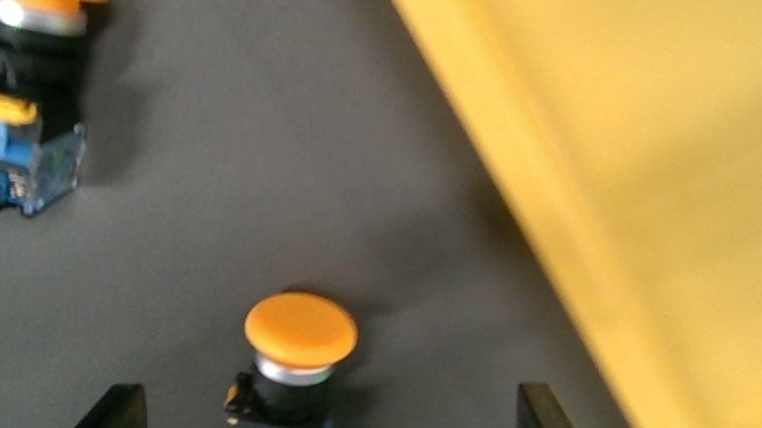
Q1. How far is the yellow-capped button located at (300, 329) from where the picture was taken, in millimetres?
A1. 227 mm

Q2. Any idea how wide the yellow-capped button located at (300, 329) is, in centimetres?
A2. 4.0 cm

